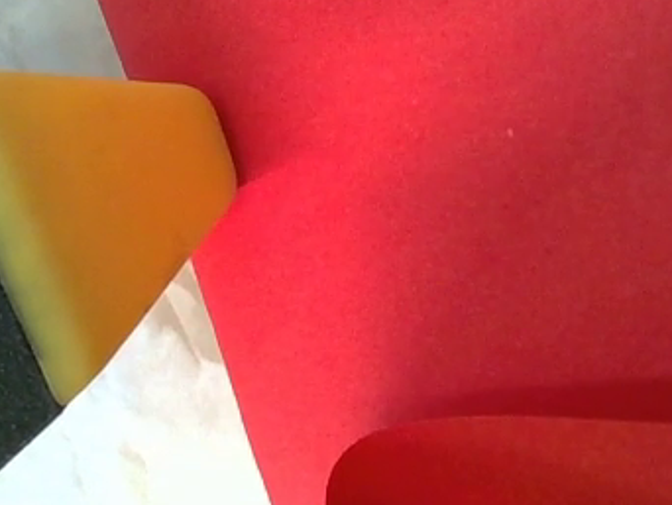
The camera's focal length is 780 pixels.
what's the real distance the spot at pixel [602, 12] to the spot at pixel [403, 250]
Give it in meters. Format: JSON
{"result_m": 0.03}
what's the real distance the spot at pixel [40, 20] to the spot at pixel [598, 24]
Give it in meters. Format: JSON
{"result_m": 0.10}
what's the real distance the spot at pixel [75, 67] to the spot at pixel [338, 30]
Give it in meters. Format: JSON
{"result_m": 0.06}
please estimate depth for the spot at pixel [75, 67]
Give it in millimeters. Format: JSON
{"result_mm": 126}
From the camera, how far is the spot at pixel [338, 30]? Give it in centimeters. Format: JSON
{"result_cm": 9}
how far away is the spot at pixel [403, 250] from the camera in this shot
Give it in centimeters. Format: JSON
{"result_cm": 9}
